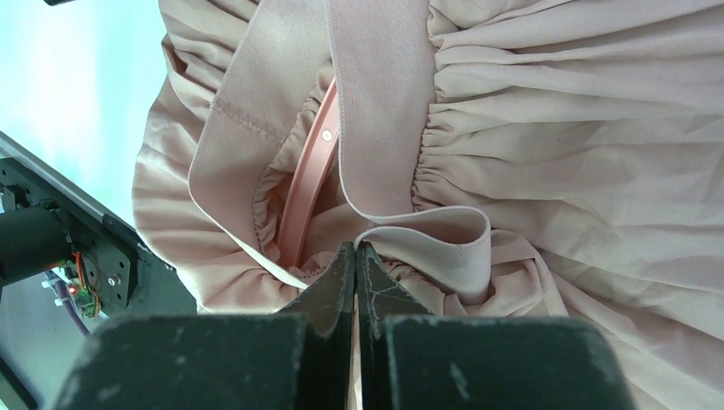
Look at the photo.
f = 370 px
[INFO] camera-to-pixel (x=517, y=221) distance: 0.177 metres.
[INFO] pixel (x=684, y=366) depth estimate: 0.151 metres.
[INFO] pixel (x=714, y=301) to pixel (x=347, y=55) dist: 0.175 metres.
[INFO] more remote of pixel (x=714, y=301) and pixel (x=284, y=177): Pixel (x=284, y=177).
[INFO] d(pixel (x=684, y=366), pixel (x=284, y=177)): 0.211 metres.
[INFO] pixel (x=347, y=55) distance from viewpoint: 0.153 metres.
